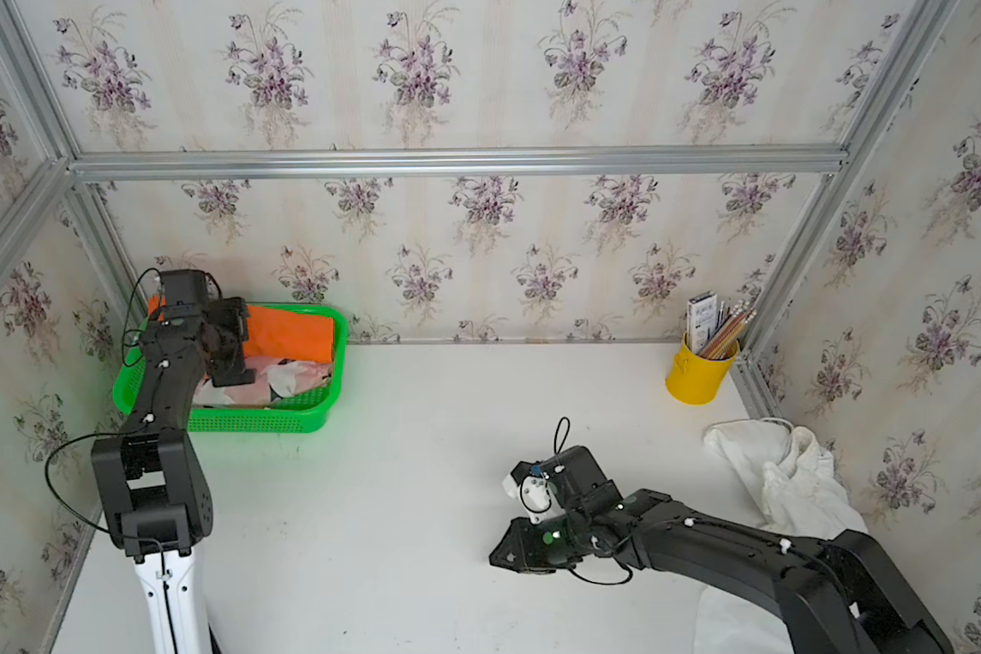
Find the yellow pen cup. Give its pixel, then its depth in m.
(693, 379), 1.119 m
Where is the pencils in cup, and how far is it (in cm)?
(714, 327), 109.2 cm
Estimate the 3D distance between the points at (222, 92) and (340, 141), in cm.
18.0
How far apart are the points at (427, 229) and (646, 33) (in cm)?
43.5
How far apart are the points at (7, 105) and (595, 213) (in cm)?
88.5
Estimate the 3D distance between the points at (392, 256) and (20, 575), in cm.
76.1
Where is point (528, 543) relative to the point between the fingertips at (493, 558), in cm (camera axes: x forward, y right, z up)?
-9.1, 3.6, 4.2
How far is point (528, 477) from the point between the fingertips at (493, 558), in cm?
13.4
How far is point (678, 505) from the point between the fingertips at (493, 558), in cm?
31.0
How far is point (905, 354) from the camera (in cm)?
89.7
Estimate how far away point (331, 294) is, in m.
1.187
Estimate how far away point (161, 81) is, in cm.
89.3
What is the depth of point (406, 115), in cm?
94.9
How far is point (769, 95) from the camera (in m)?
0.920
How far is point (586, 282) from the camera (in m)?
1.177
